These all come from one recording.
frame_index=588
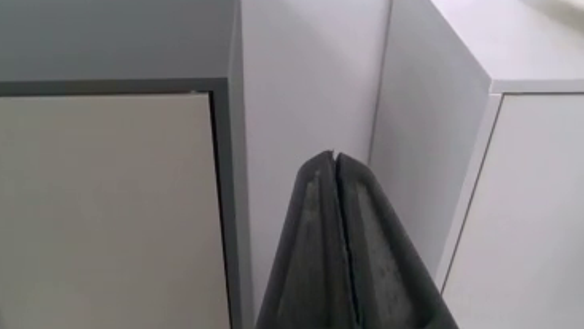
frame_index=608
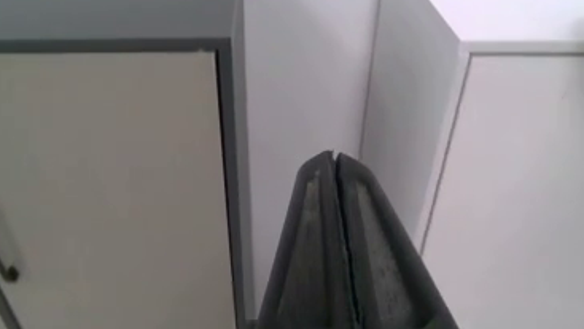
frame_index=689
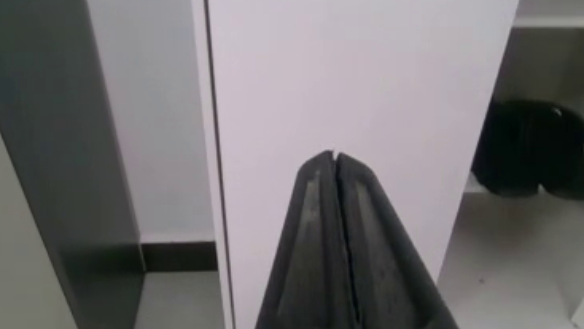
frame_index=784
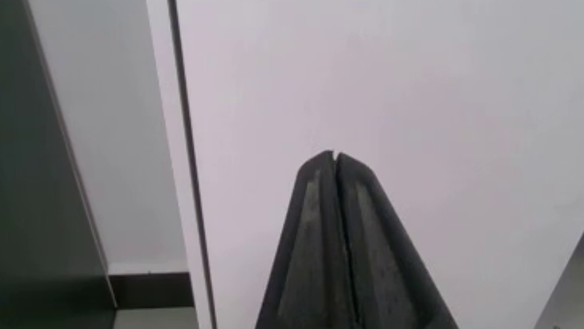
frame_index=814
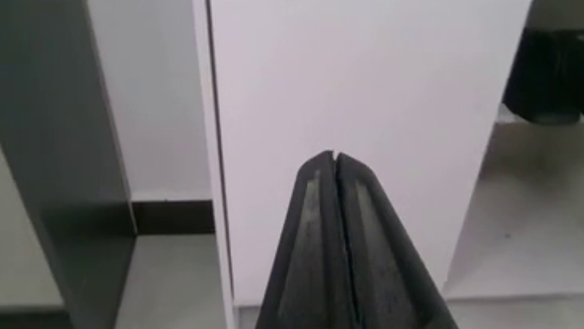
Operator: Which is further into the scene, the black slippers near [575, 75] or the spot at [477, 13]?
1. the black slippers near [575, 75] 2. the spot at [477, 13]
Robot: 1.
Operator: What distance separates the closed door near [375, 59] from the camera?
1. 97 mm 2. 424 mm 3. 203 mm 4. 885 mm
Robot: 2.
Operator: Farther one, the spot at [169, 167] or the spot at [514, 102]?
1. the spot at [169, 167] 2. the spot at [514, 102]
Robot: 1.
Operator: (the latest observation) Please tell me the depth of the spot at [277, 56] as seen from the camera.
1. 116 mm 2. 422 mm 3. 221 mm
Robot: 2.
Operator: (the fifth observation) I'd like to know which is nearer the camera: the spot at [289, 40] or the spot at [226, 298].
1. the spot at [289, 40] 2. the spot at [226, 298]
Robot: 1.
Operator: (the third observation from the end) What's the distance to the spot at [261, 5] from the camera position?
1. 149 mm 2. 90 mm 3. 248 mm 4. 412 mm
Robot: 4.
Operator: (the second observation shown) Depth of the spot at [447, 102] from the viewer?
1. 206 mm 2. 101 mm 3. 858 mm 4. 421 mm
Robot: 4.
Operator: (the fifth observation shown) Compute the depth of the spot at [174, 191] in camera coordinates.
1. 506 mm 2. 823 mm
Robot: 2.
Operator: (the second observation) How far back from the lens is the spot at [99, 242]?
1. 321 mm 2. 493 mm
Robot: 2.
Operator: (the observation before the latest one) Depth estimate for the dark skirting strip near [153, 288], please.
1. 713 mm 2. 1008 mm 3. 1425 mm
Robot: 1.
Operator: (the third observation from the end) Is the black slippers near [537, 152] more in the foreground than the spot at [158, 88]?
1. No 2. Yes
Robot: 2.
